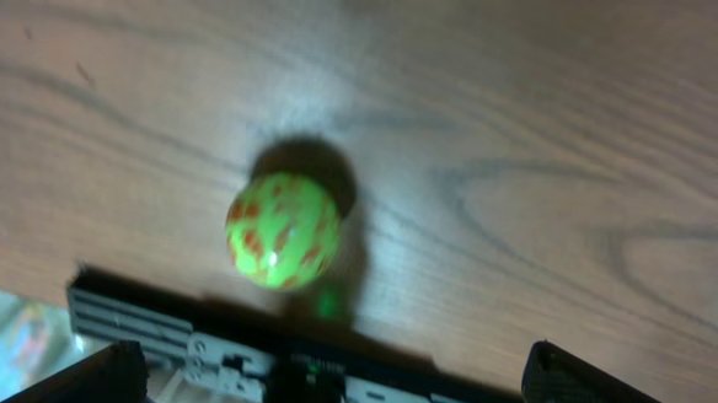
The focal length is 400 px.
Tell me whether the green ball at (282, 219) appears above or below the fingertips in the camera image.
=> Above
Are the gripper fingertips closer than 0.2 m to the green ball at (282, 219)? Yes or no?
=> Yes
